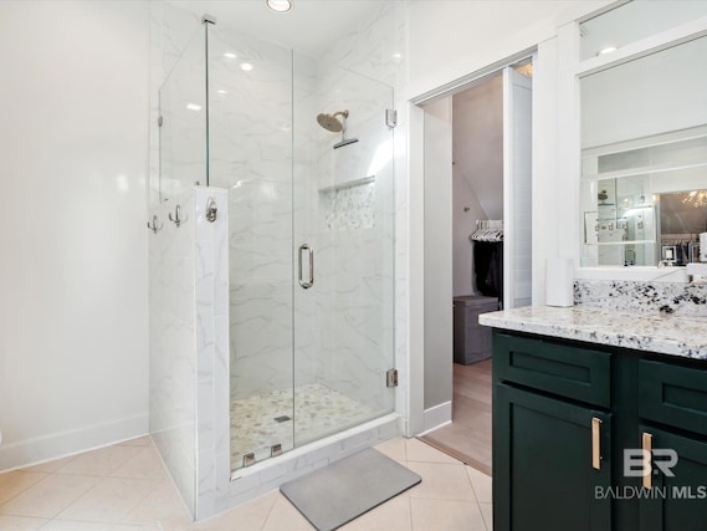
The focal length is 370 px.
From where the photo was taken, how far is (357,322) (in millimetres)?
2733

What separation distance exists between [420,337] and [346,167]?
133cm

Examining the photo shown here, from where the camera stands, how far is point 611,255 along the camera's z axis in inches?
60.7

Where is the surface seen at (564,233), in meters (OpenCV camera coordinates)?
(0.93, -0.14, 1.65)

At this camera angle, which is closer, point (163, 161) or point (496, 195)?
point (163, 161)

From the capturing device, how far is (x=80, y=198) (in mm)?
2241

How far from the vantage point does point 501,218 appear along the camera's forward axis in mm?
4684

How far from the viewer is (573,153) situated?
1.63 meters

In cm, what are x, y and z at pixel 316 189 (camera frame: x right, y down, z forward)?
(-28, -58, 282)

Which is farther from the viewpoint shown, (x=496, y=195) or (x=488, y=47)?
(x=496, y=195)

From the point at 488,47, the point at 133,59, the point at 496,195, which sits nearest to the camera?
the point at 488,47

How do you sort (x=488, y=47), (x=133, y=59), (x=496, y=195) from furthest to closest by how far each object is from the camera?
1. (x=496, y=195)
2. (x=133, y=59)
3. (x=488, y=47)

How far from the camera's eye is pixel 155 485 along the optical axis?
189 cm

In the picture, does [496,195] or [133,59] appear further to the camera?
[496,195]

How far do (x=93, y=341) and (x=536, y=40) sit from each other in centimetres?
294

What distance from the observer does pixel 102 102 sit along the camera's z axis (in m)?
2.30

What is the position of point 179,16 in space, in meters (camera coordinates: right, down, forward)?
(-1.20, -1.72, 2.56)

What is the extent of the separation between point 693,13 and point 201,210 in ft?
6.58

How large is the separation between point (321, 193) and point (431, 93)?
1.04 metres

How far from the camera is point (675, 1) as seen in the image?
138cm

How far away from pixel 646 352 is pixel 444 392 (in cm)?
179

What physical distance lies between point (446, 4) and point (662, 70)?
1.23m

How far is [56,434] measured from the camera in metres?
2.17
